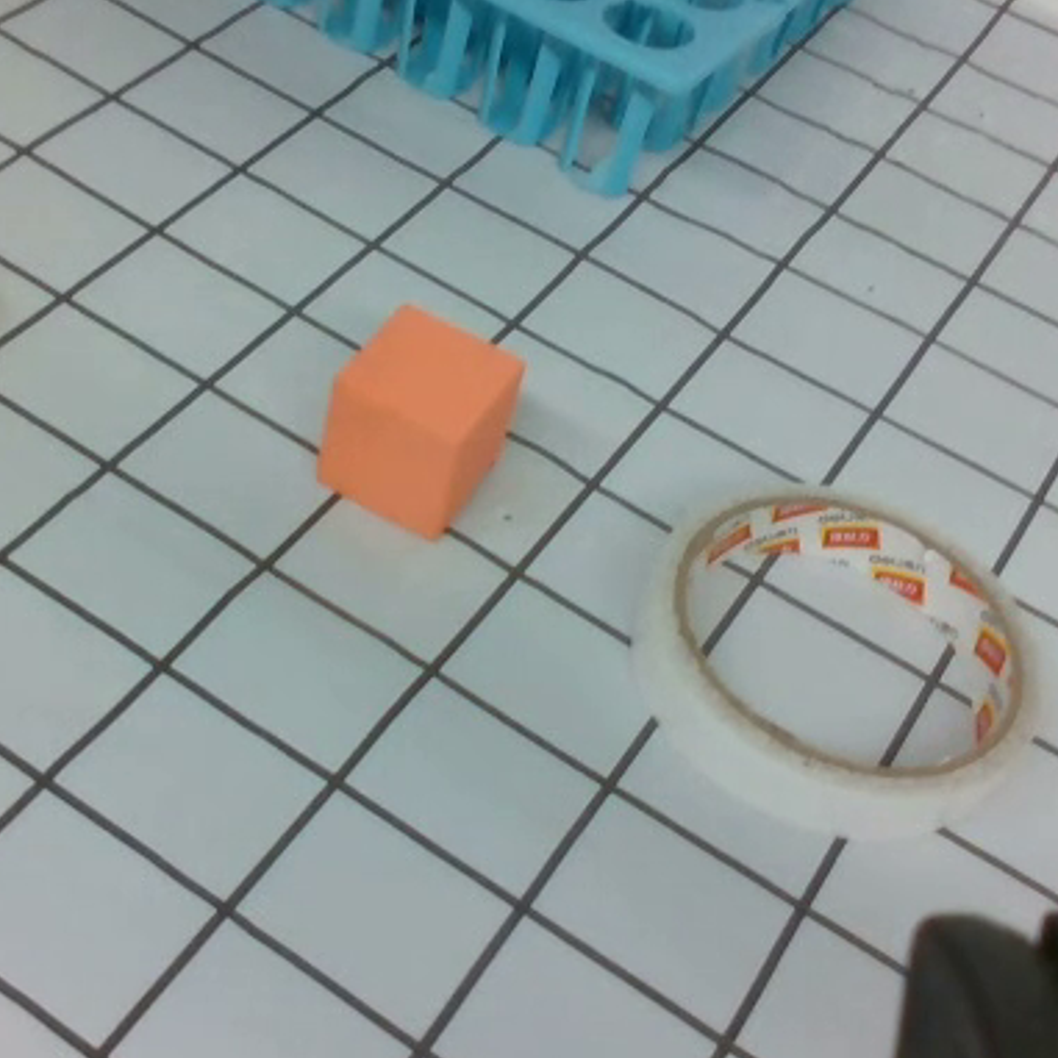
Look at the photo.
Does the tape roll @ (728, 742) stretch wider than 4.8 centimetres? yes
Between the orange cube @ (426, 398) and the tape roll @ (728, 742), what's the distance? approximately 10.7 centimetres
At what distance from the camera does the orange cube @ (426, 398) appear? approximately 40.0 centimetres
